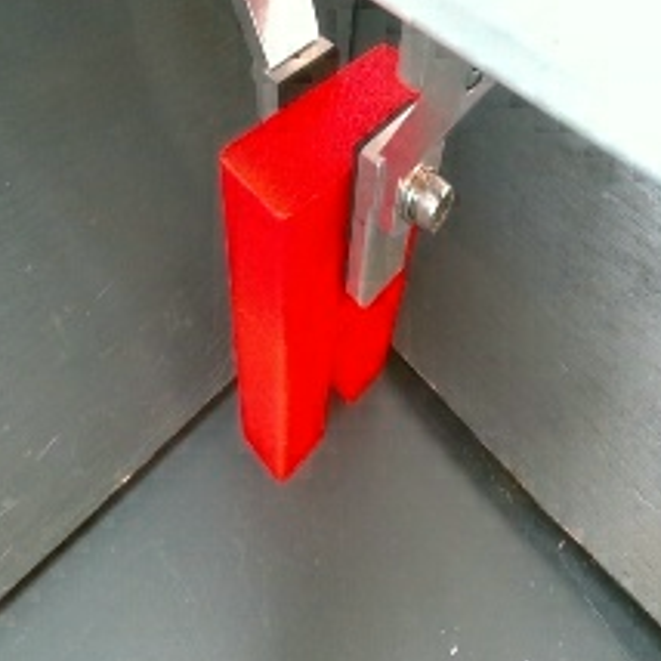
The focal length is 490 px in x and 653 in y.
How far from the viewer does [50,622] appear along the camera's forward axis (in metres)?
0.15

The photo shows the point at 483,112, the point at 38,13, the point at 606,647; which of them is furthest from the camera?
the point at 483,112

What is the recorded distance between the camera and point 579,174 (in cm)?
18.0

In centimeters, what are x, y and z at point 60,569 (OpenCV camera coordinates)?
(-9.3, 6.2, 16.0)

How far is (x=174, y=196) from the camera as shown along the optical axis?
17.6 cm

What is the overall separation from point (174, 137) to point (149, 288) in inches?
1.69

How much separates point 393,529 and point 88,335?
0.12 metres

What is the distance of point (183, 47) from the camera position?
0.17 m

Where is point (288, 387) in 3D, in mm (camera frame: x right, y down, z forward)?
(-14, 14, 156)

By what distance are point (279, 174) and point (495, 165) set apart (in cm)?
10.7

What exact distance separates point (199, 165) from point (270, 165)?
2.78 inches

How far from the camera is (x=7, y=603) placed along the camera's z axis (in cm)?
15.3

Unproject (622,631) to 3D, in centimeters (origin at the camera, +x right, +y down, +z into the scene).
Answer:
(10.1, 7.8, 17.1)

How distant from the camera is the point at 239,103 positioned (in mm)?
190

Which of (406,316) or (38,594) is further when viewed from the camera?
(406,316)

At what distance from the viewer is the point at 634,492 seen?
0.17 metres

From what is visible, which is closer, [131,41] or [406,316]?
[131,41]

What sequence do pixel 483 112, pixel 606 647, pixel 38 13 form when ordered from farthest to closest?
pixel 483 112 > pixel 606 647 > pixel 38 13

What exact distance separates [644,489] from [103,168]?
0.656 ft

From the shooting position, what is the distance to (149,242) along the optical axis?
172 mm

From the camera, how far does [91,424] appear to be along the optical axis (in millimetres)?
163

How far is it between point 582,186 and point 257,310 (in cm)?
12.3
